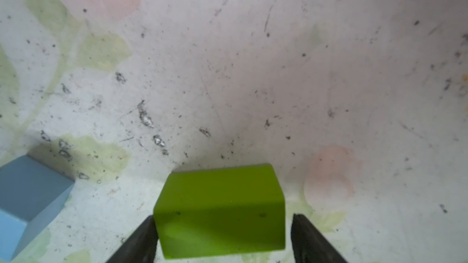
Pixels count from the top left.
Tip to tip, the lime-green block at pixel 218,212 measures about 2.3 in.
Relative to the camera, the lime-green block at pixel 218,212 sits at a depth of 3.4 in.
